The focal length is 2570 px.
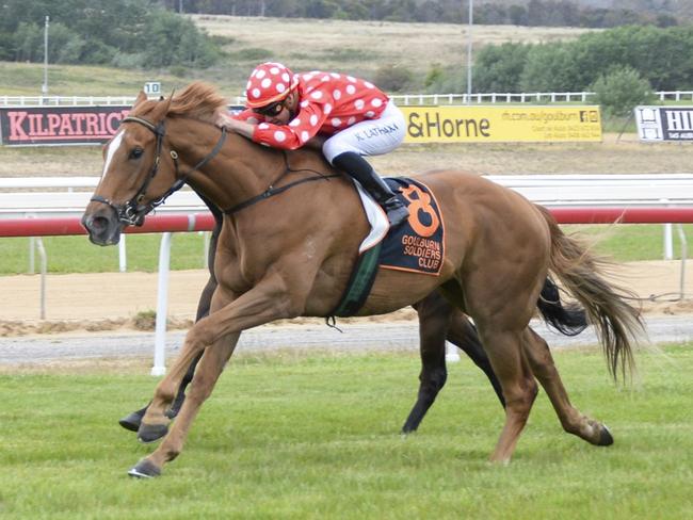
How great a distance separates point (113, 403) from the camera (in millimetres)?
14820

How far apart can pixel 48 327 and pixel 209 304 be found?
956cm

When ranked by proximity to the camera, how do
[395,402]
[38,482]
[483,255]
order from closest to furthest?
[38,482]
[483,255]
[395,402]

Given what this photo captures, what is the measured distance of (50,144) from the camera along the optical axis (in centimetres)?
6606

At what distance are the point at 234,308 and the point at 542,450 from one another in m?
2.17

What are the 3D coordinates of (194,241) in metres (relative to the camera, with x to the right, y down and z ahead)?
(-2.24, -0.27, 37.91)

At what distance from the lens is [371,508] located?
946 cm

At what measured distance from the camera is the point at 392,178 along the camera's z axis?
12344 mm

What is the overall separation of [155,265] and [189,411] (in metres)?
20.5

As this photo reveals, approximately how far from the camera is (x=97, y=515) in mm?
9227

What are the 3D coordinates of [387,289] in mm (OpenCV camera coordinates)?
(190, 136, 11930)

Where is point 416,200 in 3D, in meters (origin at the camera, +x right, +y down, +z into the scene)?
(0.33, -0.28, 12.18)

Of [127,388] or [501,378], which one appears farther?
[127,388]

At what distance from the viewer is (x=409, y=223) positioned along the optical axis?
11977mm

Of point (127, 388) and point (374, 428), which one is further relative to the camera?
point (127, 388)

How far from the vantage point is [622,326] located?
532 inches

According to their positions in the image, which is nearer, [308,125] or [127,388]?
[308,125]

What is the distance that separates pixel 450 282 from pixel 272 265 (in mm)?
1818

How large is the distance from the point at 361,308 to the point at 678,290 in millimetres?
14771

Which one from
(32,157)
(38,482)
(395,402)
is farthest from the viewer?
(32,157)

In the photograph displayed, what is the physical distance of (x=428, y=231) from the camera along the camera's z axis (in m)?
12.0

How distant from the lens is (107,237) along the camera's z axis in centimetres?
1069

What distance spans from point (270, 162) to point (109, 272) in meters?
18.3
